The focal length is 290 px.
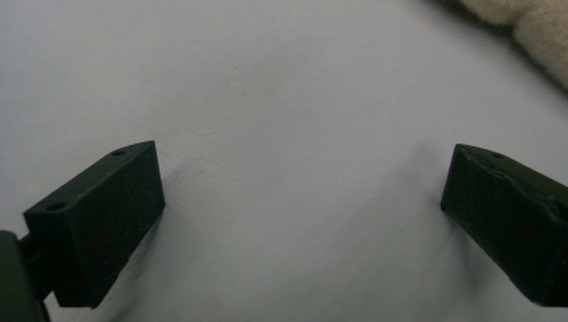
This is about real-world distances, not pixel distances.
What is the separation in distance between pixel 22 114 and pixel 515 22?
21.0 centimetres

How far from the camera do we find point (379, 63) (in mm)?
124

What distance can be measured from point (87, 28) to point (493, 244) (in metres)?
0.17

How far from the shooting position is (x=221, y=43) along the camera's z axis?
0.412 feet

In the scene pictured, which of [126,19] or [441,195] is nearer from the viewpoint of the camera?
[441,195]

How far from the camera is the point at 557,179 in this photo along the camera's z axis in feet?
0.34

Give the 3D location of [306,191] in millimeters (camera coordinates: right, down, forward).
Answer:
(8, 11, 100)

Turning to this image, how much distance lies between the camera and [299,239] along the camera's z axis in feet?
0.31

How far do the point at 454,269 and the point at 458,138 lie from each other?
0.05m

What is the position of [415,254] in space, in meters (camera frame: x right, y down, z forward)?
(0.043, 0.030, 0.093)

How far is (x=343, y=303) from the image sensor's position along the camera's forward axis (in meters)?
0.09

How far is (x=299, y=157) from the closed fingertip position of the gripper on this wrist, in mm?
12

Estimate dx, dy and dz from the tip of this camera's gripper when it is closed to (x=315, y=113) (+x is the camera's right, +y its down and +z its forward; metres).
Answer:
(0.002, -0.025, 0.001)

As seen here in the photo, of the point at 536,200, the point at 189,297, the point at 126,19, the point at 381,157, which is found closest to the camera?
the point at 536,200

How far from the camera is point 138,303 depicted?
0.08 m

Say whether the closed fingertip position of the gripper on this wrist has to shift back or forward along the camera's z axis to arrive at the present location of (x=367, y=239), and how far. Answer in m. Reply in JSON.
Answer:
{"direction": "back", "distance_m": 0.018}

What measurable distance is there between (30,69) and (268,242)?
119 mm

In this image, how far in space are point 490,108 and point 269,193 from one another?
0.10 m

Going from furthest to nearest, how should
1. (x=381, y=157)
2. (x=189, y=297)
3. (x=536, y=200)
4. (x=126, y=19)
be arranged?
1. (x=126, y=19)
2. (x=381, y=157)
3. (x=189, y=297)
4. (x=536, y=200)

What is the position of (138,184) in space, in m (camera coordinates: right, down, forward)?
(-0.037, 0.006, 0.075)

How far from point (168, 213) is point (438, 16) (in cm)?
14.6

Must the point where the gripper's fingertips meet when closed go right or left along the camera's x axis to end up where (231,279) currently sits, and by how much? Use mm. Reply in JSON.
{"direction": "left", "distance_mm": 26}

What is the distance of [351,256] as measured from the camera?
0.302ft

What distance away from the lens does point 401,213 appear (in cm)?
9.8

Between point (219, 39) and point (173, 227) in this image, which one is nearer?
point (173, 227)

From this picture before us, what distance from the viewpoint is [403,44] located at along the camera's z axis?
12.8cm

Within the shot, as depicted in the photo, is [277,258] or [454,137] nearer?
[277,258]
